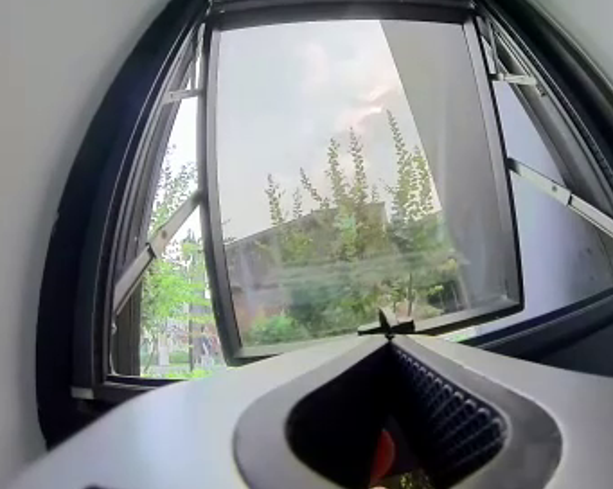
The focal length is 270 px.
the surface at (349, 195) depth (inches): 22
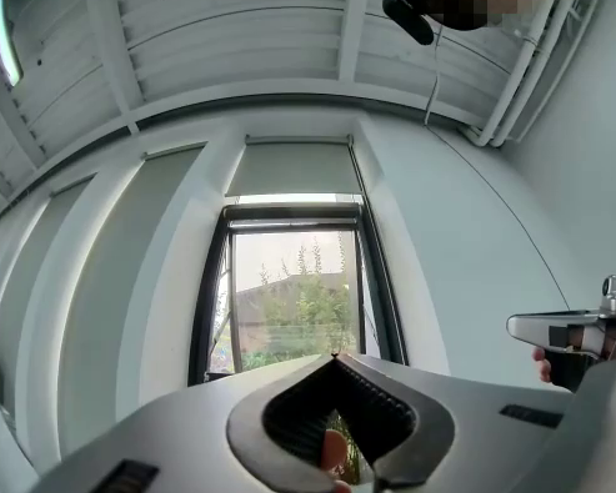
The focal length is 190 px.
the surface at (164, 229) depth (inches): 22
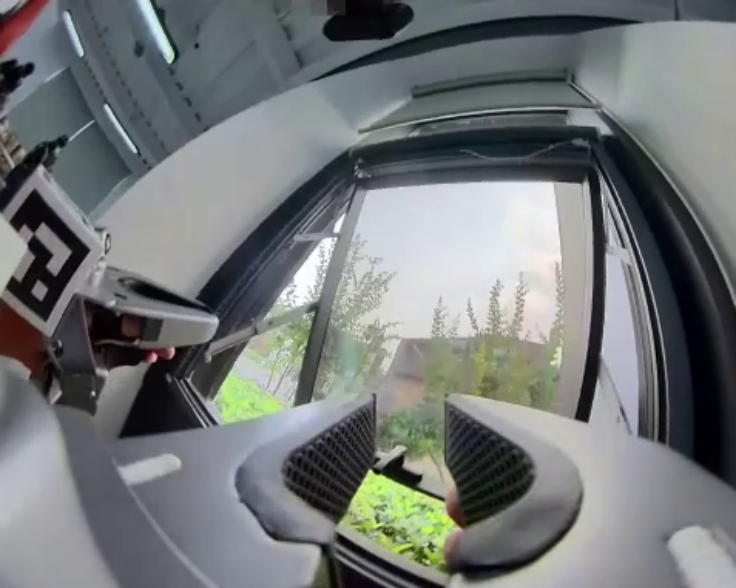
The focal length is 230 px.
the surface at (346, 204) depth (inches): 28
